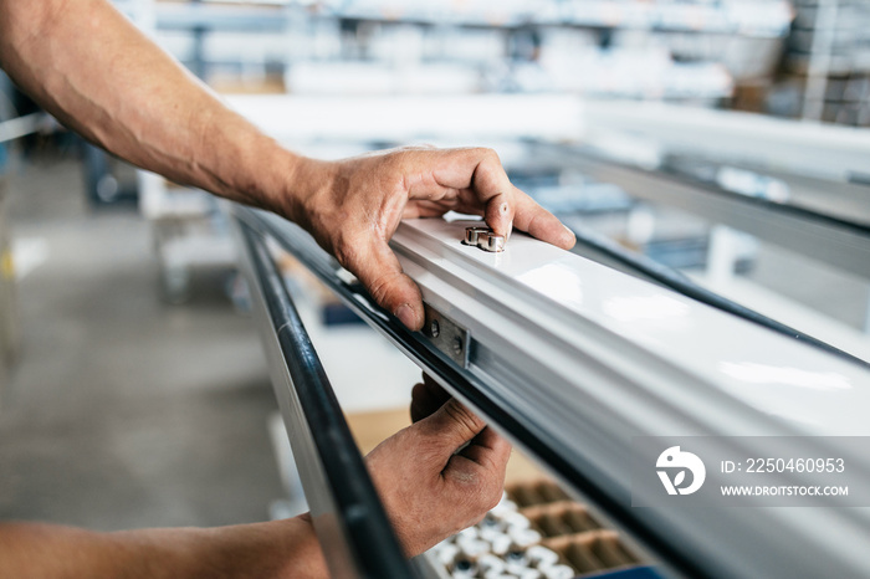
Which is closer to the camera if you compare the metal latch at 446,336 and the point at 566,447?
the point at 566,447
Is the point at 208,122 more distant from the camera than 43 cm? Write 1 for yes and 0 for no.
1
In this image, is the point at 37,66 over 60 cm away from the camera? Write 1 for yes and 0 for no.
1
